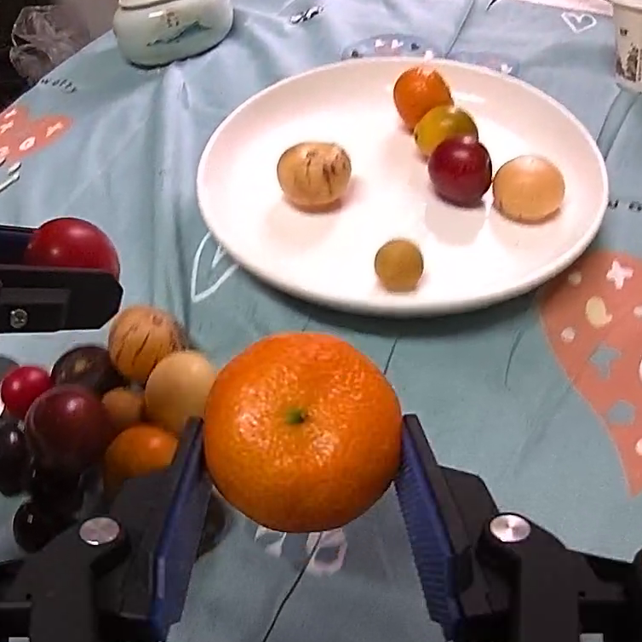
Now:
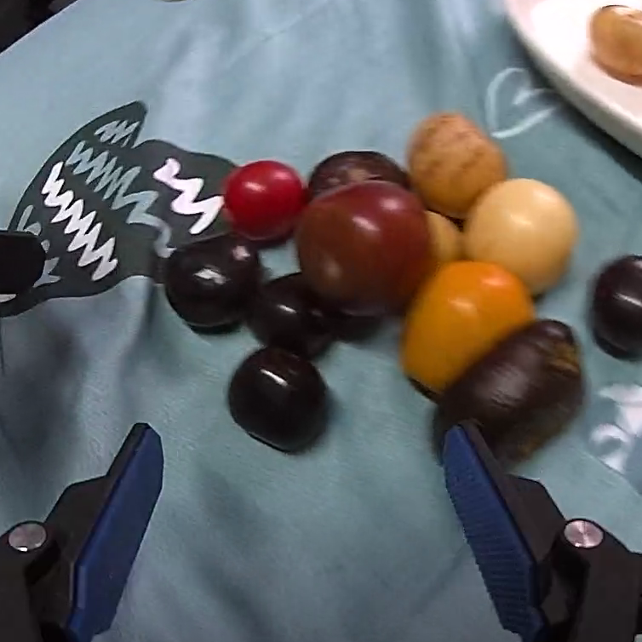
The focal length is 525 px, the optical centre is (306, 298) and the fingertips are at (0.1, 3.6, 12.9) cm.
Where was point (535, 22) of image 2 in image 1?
[231, 180]
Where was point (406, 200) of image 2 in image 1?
[84, 397]
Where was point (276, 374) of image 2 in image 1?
[32, 518]
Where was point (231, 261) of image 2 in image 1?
[8, 443]
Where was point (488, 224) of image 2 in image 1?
[153, 394]
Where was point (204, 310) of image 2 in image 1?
out of view
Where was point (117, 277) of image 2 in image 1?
out of view
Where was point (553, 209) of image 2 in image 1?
[196, 376]
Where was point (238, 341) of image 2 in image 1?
[21, 497]
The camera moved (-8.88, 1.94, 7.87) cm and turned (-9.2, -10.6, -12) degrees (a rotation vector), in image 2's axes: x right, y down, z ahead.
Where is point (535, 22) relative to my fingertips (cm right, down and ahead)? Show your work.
Same point in image 1: (231, 180)
Lens distortion: too large to triangulate
Estimated depth ≈ 23.7 cm
Right of the camera ≈ 12.5 cm
Down from the camera ≈ -15.0 cm
From the fingertips = (right, down, depth) − fingertips = (12.5, -15.0, 23.7) − (0.1, 3.6, 12.9) = (12.4, -18.6, 10.8) cm
Between the fingers? no
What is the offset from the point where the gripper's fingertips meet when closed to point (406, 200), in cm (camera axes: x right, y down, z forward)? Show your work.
Same point in image 1: (84, 397)
Lens distortion: too large to triangulate
Estimated depth ≈ 14.4 cm
Right of the camera = (x − centre x) × depth ÷ focal length = (406 − 306) × 14.4 ÷ 525 = 2.7 cm
Down from the camera = (y − centre y) × depth ÷ focal length = (200 − 298) × 14.4 ÷ 525 = -2.7 cm
From the fingertips = (right, down, depth) − fingertips = (2.7, -2.7, 14.4) − (0.1, 3.6, 12.9) = (2.6, -6.3, 1.5) cm
Between the fingers? no
